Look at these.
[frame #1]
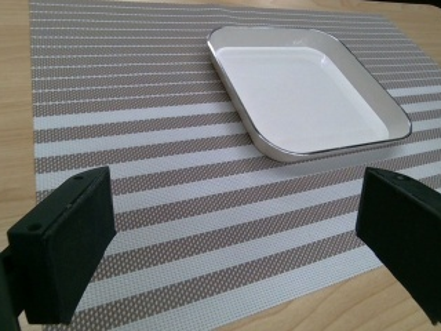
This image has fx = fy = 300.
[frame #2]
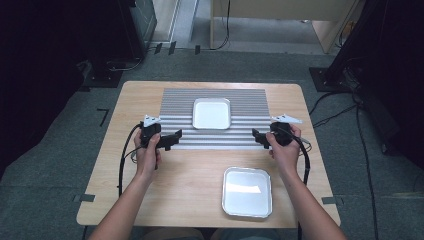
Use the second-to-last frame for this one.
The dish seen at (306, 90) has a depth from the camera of 28 centimetres.
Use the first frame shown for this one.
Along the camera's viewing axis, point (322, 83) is 29 centimetres out.
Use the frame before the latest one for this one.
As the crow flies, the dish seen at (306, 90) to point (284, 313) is 20 centimetres.
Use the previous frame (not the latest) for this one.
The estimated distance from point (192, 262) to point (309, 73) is 22 centimetres.
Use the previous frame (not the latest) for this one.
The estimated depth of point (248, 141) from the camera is 22 centimetres.
